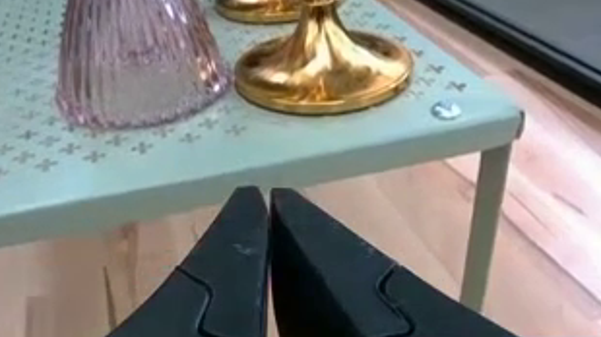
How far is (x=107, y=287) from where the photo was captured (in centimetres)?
34.2

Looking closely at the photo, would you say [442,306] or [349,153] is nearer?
[442,306]

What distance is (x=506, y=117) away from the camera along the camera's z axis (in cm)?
21.4

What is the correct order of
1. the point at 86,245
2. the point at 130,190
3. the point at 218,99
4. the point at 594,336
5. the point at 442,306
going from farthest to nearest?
the point at 86,245, the point at 594,336, the point at 218,99, the point at 130,190, the point at 442,306

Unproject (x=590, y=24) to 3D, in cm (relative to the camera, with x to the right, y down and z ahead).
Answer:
(117.2, -59.6, 269.9)

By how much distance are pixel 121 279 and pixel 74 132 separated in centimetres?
15.1

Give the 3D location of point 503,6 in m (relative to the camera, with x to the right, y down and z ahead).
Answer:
(0.892, -0.726, 2.895)

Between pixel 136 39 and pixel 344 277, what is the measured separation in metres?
0.160

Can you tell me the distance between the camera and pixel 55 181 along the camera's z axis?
192 millimetres

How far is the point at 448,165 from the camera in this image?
426mm

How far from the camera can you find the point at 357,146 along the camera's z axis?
8.01 inches

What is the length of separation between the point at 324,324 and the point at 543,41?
1.749 feet

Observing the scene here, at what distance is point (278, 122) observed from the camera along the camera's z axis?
0.711 feet

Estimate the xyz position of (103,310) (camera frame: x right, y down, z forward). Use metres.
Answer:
(-0.104, 0.075, 0.327)

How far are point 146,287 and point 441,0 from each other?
46.1 cm

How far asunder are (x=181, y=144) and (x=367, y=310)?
0.150 m

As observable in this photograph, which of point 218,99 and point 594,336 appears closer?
point 218,99

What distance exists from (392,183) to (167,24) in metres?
0.229

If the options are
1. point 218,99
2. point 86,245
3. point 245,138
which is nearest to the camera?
point 245,138

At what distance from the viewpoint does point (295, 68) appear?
22.6 cm

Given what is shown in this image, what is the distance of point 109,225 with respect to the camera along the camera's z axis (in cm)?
19.2

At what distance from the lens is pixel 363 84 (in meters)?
0.221
